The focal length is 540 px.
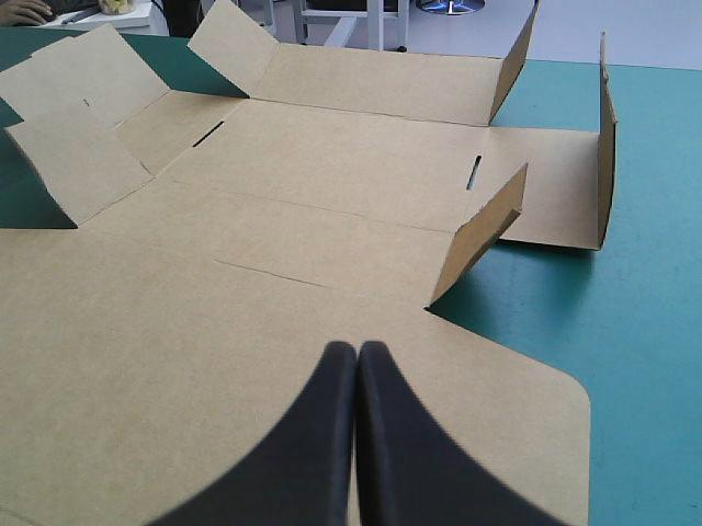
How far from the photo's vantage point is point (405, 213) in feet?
1.47

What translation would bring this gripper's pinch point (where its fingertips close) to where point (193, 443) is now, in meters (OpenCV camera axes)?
(-0.084, 0.077, 0.168)

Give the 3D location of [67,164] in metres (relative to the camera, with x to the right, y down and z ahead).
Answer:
(-0.232, -0.060, 0.449)

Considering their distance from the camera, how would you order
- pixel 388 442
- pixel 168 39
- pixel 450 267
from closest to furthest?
1. pixel 388 442
2. pixel 450 267
3. pixel 168 39

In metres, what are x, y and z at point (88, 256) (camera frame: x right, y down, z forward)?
(-0.196, 0.015, 0.409)

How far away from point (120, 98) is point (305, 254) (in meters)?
0.33

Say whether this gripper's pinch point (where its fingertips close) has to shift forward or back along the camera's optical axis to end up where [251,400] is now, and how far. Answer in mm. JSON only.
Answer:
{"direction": "forward", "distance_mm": 188}

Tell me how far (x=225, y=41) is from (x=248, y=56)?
3.2cm

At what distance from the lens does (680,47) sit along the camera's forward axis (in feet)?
8.64

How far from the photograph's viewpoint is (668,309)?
36.2 cm

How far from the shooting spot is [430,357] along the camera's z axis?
13.05 inches

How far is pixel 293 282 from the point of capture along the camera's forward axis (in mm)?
385

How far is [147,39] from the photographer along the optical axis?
2.595ft

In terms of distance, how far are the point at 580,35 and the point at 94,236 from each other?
9.640ft

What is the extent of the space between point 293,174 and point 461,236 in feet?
0.57

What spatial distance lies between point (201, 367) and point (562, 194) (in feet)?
1.06

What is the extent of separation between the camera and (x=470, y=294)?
1.235ft

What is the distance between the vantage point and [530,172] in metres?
0.49

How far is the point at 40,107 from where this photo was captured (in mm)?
524

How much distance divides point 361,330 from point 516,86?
0.42 meters

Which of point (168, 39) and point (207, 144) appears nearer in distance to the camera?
point (207, 144)

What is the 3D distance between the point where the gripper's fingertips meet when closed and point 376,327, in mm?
231

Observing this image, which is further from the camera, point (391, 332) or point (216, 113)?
point (216, 113)

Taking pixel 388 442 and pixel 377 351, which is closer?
pixel 388 442

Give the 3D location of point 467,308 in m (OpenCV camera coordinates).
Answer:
(0.080, 0.048, 0.366)

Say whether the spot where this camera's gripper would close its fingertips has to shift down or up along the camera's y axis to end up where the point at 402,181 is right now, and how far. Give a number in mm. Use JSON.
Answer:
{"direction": "up", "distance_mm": 83}

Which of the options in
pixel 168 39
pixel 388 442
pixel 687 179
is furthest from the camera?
pixel 168 39
